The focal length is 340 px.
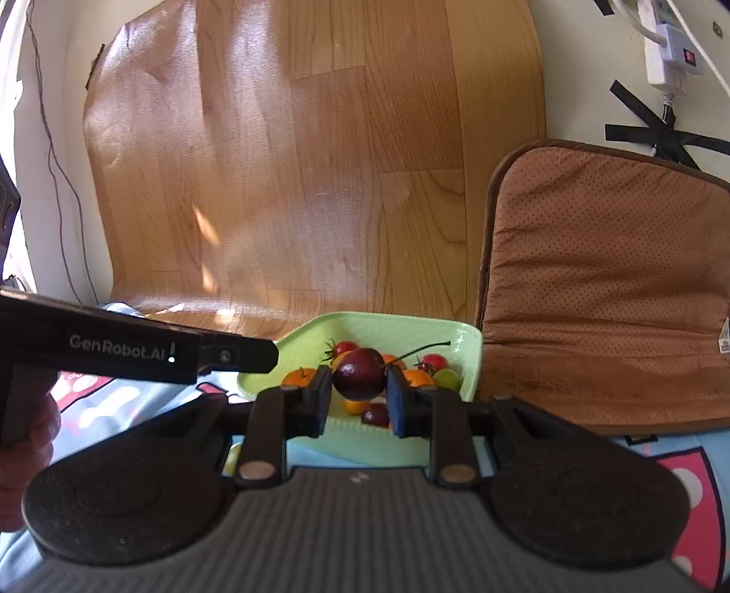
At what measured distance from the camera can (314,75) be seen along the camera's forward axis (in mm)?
315

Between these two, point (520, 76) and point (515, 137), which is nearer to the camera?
point (520, 76)

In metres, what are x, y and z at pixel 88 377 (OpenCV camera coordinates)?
(-0.345, 0.109, 0.326)

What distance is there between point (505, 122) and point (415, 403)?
29.7 cm

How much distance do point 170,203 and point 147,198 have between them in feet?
0.211

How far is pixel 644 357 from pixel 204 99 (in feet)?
2.071

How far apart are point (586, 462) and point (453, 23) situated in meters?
0.364

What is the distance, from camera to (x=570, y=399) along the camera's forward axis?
0.239 metres

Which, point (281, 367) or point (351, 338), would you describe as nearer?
point (281, 367)

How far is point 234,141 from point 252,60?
0.110 metres

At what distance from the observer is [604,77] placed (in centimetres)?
23.4

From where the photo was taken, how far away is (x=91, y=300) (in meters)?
0.625

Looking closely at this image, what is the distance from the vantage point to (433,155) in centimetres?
31.9

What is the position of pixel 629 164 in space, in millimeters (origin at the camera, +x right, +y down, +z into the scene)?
(276, -130, 244)

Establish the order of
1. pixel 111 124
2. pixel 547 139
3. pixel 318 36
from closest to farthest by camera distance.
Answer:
pixel 547 139
pixel 318 36
pixel 111 124

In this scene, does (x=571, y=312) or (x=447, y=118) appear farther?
(x=571, y=312)

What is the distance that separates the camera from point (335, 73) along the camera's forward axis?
1.006 feet

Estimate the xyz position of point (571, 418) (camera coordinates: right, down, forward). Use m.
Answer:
(0.168, 0.098, 0.216)

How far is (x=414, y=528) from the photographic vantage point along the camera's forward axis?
43 millimetres

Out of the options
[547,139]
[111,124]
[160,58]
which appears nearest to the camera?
[547,139]

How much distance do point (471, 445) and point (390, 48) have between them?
35.4cm

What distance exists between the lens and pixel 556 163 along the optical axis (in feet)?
0.896

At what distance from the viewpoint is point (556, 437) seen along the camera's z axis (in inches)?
2.53
